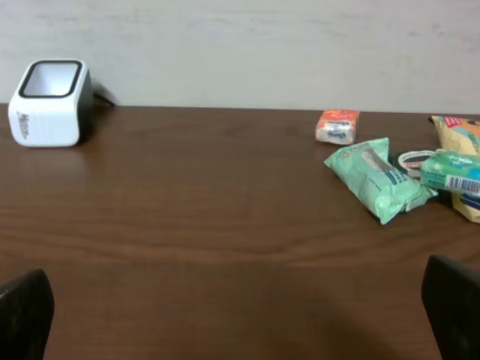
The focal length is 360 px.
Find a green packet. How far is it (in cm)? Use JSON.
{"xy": [387, 191], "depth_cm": 36.5}
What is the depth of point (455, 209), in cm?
38.9
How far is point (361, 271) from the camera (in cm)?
31.4
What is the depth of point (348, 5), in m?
0.533
